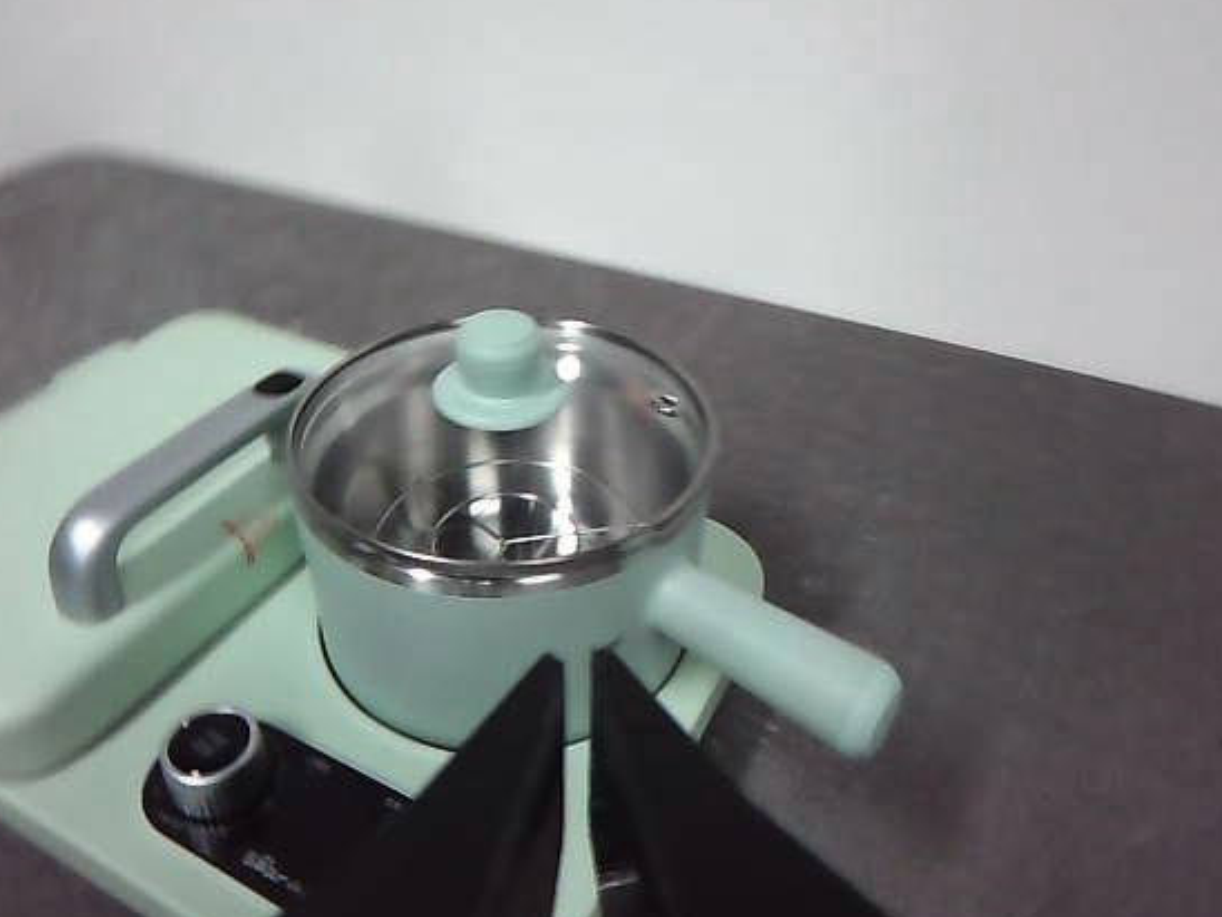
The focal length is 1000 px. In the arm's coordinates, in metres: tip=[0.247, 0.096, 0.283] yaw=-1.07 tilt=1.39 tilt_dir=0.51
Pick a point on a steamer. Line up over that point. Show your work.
Steamer: at (491, 630)
Spot straight below the gripper: below the image
Gap right in the image ≈ -0.030 m
Gap up in the image ≈ 0.157 m
Image right, in the arm's axes = (cos(yaw), sin(yaw)) = (cos(-1.07), sin(-1.07)) = (0.480, -0.877)
Image up, in the arm's axes = (-sin(yaw), cos(yaw)) = (0.877, 0.480)
Move = gap right · image right + gap up · image up = -0.030 · (0.480, -0.877) + 0.157 · (0.877, 0.480) = (0.123, 0.102) m
Target = tip + move = (0.247, 0.096) + (0.123, 0.102) = (0.370, 0.198) m
Distance to move = √(0.123² + 0.102²) = 0.160 m
Already lined up (within 0.02 m)? 0.160 ≥ 0.02, so no
